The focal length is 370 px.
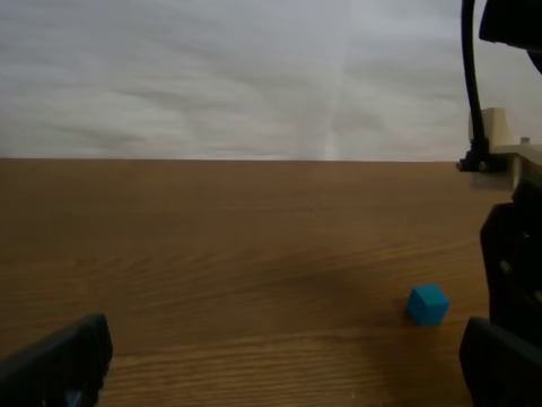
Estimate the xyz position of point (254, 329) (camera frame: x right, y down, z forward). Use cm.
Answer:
(-1.4, 11.1, 32.2)

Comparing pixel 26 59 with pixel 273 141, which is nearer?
pixel 26 59

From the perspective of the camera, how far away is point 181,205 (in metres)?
0.499

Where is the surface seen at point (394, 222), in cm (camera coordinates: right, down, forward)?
(17.5, 2.6, 51.1)

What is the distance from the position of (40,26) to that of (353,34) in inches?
17.84

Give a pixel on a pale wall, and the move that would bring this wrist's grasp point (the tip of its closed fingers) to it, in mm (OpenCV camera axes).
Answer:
(210, 78), offset (-97, -231, 480)

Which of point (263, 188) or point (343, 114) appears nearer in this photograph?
point (263, 188)

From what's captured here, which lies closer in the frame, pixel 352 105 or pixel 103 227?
pixel 103 227

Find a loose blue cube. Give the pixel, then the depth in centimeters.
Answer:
(428, 304), 33.4 centimeters

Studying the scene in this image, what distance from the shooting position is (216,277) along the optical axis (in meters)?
0.377

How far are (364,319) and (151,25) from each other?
1.578 ft

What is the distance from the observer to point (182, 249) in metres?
0.415

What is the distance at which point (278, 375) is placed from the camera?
28.4 cm

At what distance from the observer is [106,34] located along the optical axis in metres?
0.520

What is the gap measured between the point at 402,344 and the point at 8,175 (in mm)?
556

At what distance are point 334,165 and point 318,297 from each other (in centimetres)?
35.6

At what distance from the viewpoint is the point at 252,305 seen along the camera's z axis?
347 mm

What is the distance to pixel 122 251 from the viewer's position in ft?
1.319

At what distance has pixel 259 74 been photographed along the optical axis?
0.585m
